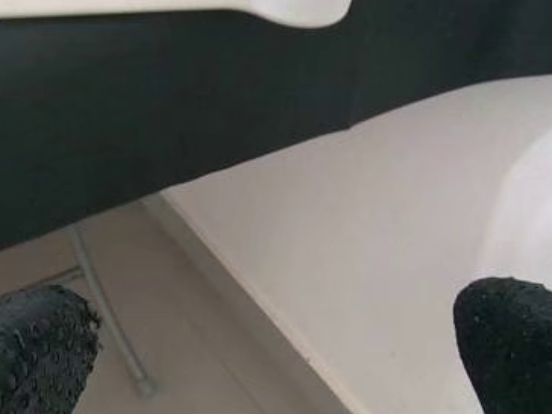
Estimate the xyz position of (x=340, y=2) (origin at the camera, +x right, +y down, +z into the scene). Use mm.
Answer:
(25, -80, 249)

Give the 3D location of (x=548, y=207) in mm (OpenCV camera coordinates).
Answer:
(196, 1, 461)

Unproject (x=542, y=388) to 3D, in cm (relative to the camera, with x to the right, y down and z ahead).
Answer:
(3.4, 2.3, 7.9)

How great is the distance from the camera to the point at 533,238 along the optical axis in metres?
0.48

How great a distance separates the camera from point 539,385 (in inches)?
3.15

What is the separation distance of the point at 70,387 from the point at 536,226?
44.7 centimetres

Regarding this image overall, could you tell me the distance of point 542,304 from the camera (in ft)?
0.28

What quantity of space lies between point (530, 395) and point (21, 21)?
0.638ft

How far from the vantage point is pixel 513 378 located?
86 mm

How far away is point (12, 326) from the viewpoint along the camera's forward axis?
0.246 ft

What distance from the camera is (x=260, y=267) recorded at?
0.83 metres

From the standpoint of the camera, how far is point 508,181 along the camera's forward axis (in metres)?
0.48

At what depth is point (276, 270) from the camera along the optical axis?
809 millimetres

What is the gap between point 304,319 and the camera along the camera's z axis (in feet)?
2.62
